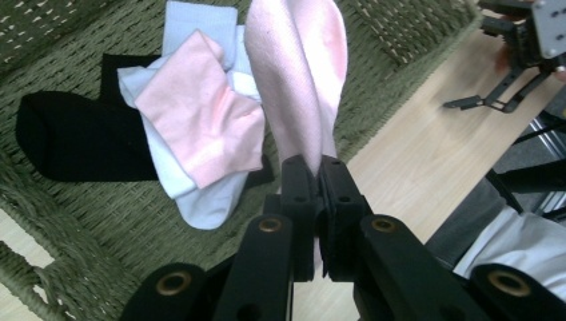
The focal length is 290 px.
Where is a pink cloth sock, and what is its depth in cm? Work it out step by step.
Position in the image: (207, 121)
Edges: (166, 61), (248, 170)
Span in the image = √((248 − 166)² + (170 − 61)²) = 136 px
True span ≈ 11.6 cm
Depth = focal length × true span / span in the image = 290 × 11.6 / 136 = 24.7 cm
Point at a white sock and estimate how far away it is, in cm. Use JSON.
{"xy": [190, 16], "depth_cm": 28.6}
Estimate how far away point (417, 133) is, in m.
0.364
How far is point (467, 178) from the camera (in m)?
0.380
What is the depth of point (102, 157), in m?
0.262
